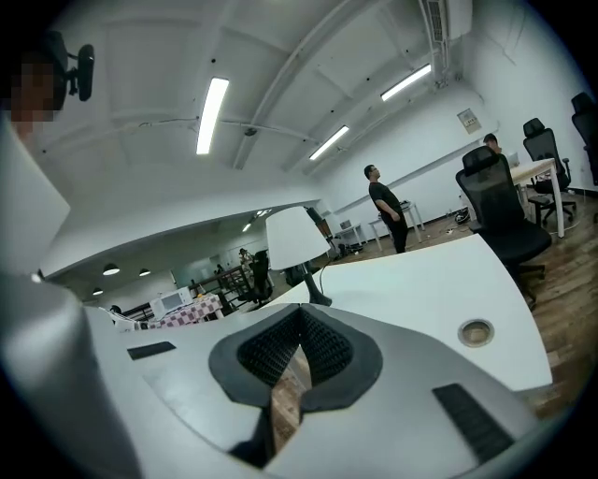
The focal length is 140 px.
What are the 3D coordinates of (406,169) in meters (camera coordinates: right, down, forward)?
(2.895, -1.785, 3.123)

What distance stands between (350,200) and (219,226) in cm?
495.4

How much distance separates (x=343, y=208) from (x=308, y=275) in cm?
481.3

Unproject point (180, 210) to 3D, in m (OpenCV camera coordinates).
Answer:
(-2.536, -0.508, 2.424)

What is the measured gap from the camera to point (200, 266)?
4476mm

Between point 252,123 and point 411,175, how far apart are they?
161.56 inches

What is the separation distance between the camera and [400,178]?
332.1 centimetres

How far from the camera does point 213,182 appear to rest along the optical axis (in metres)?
2.974

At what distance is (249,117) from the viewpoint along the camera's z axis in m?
2.210

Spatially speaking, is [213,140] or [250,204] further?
[250,204]

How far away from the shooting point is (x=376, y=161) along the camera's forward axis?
3610 millimetres

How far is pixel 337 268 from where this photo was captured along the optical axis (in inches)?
34.44

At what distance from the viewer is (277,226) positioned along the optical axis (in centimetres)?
43.5

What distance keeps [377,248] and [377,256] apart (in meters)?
0.678

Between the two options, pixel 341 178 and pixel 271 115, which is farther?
pixel 341 178

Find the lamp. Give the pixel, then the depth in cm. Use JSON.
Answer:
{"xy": [299, 244], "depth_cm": 40.5}

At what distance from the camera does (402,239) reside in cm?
185.5

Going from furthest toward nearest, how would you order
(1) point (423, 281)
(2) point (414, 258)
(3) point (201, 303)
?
(3) point (201, 303) > (2) point (414, 258) > (1) point (423, 281)
